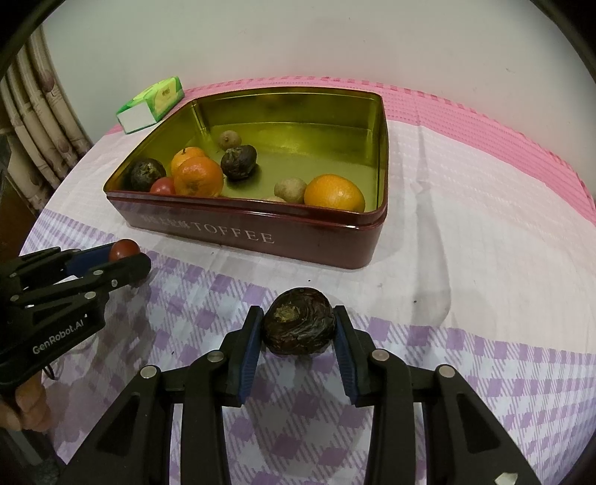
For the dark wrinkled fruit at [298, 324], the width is 3.5 cm.
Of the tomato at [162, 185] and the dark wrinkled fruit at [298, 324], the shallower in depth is the dark wrinkled fruit.
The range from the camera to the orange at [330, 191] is 13.5 cm.
